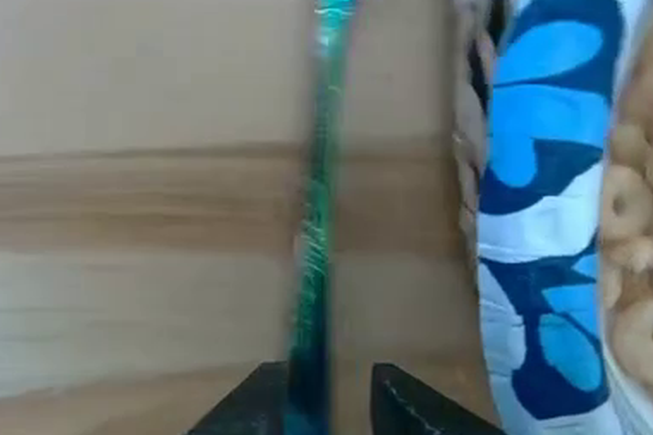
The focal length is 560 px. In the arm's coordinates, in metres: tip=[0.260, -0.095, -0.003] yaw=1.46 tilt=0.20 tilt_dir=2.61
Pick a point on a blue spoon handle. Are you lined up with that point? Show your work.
Blue spoon handle: at (310, 301)
Where the gripper would land: (323, 373)
Error right in the picture: about -0.003 m
Error up in the picture: about 0.015 m
Picture right, in the arm's axes = (cos(yaw), sin(yaw)) = (cos(1.46), sin(1.46)) = (0.111, 0.994)
Picture up, in the arm's axes = (-sin(yaw), cos(yaw)) = (-0.994, 0.111)
Move = error right * picture right + error up * picture up = -0.003 * (0.111, 0.994) + 0.015 * (-0.994, 0.111) = (-0.015, -0.001) m
Target = tip + move = (0.260, -0.095) + (-0.015, -0.001) = (0.245, -0.096) m
Length of the move = sqrt((-0.015)^2 + (-0.001)^2) = 0.015 m
Lined up (within 0.02 m)? 0.015 < 0.02, so yes
